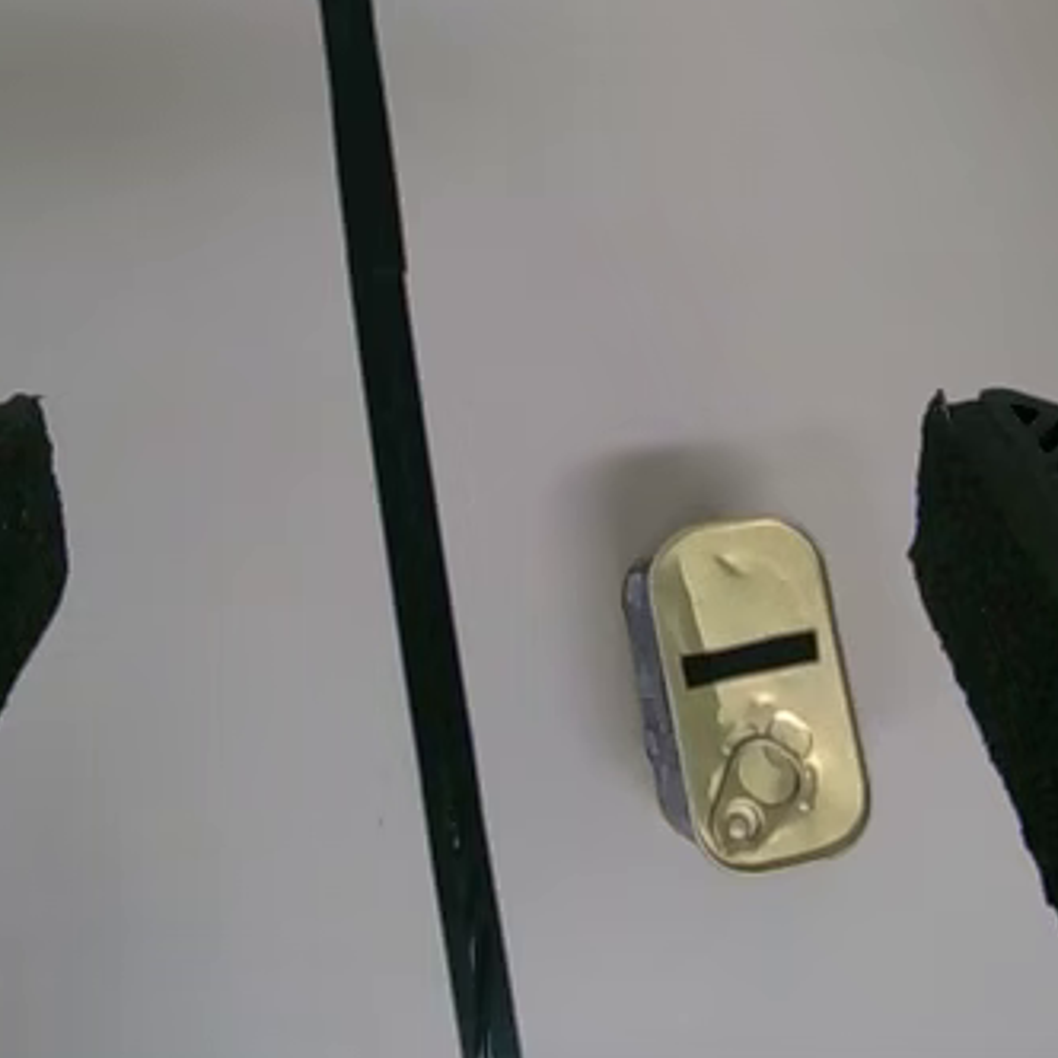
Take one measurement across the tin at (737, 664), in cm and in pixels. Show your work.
Real size ≈ 10.0 cm
Edge pixels: (709, 525), (778, 869)
Size in pixels = √((778 − 709)² + (869 − 525)²) = 351 px
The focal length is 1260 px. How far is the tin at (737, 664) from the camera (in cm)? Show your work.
Distance from the camera = focal length × real size ÷ size in pixels = 1260 × 10.0 ÷ 351 = 35.9 cm
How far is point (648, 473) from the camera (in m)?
0.428
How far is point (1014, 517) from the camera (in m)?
0.094
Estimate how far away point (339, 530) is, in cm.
40.2
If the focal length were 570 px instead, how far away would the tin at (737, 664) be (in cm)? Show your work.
Distance from the camera = focal length × real size ÷ size in pixels = 570 × 10.0 ÷ 351 = 16.2 cm
